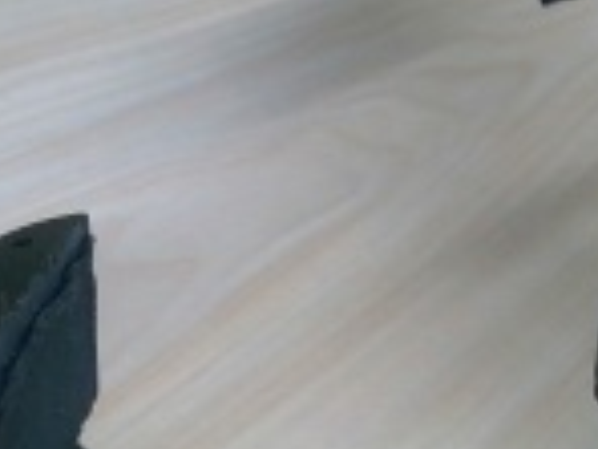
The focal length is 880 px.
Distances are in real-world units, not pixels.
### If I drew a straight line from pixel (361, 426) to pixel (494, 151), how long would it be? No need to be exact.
14 cm

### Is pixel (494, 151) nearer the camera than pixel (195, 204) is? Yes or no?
no

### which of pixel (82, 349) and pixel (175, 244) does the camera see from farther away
pixel (175, 244)

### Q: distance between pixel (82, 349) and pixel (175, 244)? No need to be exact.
17 cm

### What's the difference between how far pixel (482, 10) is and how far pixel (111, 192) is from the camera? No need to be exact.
12 cm

